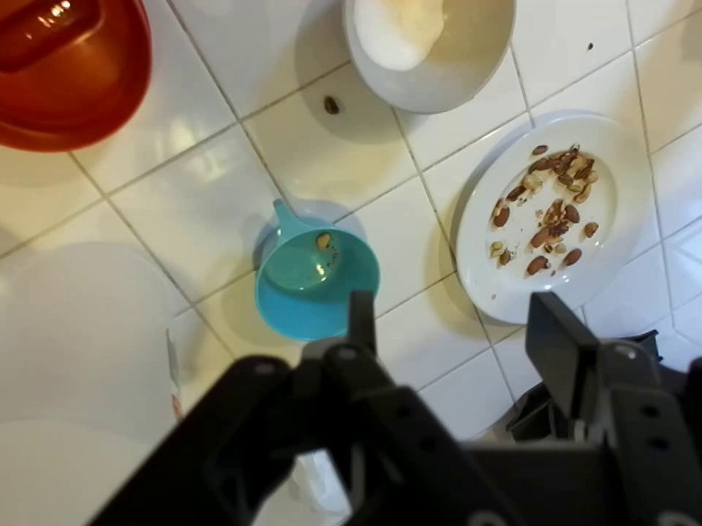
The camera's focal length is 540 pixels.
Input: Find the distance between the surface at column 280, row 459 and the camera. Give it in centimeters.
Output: About 11.7 cm
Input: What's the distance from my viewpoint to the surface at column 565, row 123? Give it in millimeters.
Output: About 468 mm
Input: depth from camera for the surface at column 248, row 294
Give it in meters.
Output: About 0.462 m
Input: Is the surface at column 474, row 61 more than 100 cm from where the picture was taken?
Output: No
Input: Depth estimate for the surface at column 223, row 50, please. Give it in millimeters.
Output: About 374 mm
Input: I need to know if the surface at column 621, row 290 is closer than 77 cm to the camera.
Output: Yes
